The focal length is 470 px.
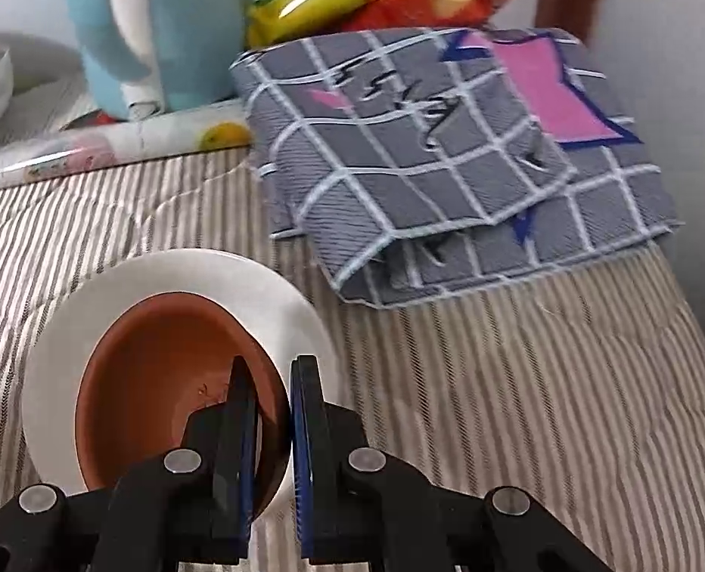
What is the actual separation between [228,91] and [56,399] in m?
0.274

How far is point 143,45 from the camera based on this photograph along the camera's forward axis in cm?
26.4

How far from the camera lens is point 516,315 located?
0.809 ft

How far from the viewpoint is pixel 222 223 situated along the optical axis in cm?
27.6

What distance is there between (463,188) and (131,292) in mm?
183

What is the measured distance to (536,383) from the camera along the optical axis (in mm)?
223

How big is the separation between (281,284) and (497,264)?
0.136m

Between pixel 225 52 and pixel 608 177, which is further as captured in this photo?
pixel 225 52

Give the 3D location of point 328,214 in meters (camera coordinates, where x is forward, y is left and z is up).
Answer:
(0.212, 0.011, 0.033)

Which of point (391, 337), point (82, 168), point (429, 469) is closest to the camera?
point (429, 469)

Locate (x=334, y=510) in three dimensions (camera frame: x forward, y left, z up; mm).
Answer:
(73, 2, -38)

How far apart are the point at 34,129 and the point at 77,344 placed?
0.981 feet

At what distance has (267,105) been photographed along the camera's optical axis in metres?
0.245

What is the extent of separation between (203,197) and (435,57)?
0.581ft

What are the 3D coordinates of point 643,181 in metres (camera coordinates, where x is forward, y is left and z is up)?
(0.255, -0.192, 0.062)

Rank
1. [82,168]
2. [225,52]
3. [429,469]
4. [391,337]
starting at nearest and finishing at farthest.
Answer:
[429,469] → [391,337] → [82,168] → [225,52]

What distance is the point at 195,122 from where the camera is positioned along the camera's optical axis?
0.292 metres

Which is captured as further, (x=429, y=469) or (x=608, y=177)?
(x=608, y=177)

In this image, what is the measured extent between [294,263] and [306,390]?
16.4 centimetres

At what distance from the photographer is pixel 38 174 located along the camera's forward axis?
28.3 centimetres

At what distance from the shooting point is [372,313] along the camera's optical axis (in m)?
0.242

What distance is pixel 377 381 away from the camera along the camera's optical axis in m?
0.221

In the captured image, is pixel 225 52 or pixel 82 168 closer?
pixel 82 168
